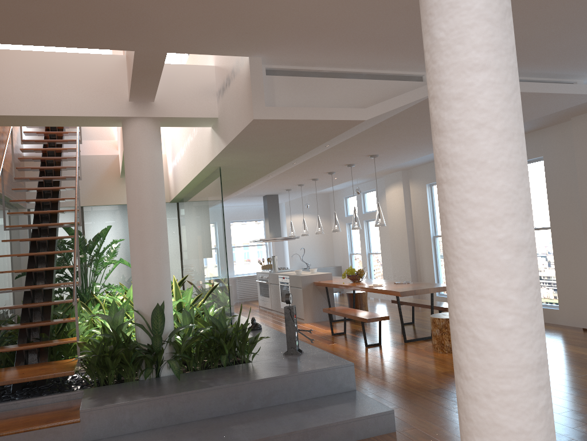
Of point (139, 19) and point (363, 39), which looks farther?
point (363, 39)

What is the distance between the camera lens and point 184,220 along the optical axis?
8045mm

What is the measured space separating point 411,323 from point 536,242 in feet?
7.27

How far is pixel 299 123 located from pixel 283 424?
214 cm

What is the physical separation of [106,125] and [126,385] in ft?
7.35

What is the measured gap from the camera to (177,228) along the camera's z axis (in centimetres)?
871

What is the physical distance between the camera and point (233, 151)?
463cm

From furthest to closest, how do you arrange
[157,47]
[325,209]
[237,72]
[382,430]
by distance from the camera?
[325,209] → [237,72] → [382,430] → [157,47]

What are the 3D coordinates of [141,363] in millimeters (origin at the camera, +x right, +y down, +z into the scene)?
(-1260, 1189, 4225)

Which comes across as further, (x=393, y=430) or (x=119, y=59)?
(x=119, y=59)

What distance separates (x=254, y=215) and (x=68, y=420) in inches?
411

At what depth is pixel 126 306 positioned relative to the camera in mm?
4568

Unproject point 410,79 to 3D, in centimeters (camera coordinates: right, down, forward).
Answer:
(96, -116, 419)

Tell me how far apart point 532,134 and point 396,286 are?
291cm

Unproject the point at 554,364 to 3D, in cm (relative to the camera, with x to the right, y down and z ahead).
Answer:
(258, 142, 502)

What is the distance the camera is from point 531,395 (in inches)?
22.0

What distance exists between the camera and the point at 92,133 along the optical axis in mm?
8453

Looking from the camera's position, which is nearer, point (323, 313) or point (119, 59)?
point (119, 59)

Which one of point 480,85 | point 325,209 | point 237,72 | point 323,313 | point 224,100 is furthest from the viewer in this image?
point 325,209

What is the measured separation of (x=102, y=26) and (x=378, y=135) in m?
3.48

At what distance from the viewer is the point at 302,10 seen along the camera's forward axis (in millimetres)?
2902

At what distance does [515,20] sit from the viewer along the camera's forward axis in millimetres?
3287

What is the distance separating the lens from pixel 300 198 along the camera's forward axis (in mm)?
13681
